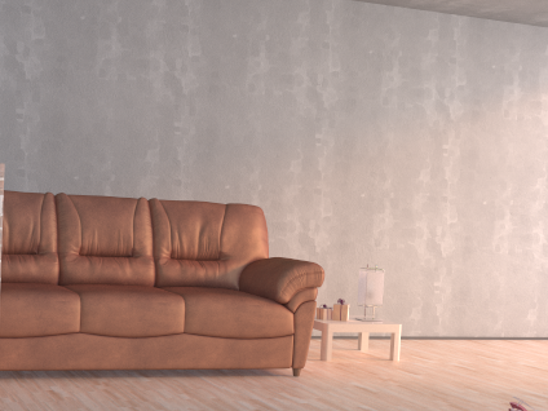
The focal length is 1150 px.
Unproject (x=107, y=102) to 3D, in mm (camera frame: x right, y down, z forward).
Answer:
(-1102, -678, 7799)

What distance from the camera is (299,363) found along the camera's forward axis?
21.1ft

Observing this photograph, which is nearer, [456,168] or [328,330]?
[328,330]

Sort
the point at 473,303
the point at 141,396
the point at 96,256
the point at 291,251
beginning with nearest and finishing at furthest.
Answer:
the point at 141,396 < the point at 96,256 < the point at 291,251 < the point at 473,303

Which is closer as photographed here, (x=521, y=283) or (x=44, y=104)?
(x=44, y=104)

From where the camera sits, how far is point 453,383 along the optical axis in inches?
256

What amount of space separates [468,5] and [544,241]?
2.02 m

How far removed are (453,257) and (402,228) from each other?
50 centimetres

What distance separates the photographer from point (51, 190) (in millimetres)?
7674

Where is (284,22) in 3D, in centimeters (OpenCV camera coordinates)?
(8, -129, 824)

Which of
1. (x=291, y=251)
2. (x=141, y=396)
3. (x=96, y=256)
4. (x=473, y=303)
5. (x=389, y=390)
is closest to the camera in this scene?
(x=141, y=396)

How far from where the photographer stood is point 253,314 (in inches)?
249

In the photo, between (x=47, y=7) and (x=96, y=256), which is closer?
(x=96, y=256)

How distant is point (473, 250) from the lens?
8.83m

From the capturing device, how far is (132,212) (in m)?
6.88

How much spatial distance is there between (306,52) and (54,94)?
1.82 meters

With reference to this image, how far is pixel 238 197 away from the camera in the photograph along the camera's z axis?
8137mm

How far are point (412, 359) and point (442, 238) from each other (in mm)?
1546

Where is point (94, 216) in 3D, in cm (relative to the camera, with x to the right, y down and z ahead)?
(-104, 7, 676)

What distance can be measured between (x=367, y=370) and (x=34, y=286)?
6.66 ft

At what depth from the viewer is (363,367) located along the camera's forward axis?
6.96m

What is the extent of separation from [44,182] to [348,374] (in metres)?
2.46

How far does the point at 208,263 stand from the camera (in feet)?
22.8
